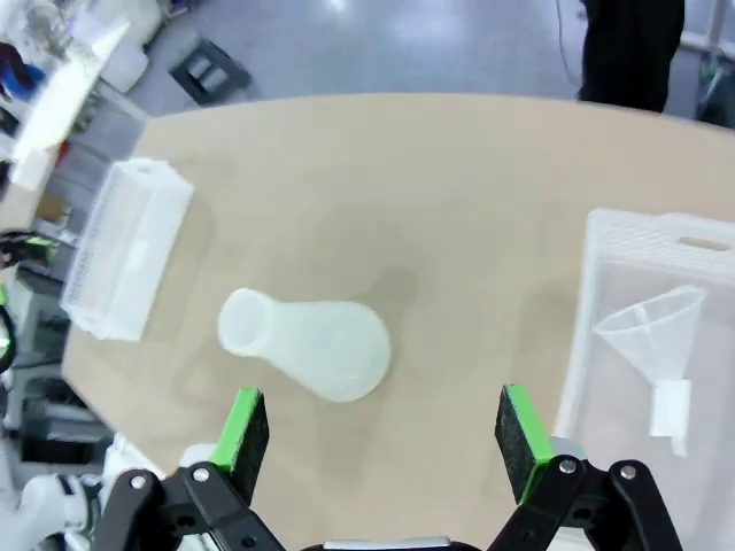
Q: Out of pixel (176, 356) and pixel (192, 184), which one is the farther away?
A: pixel (192, 184)
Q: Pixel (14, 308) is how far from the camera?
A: About 134.0 cm.
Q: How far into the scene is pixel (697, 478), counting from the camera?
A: Somewhere near 24.9 cm.
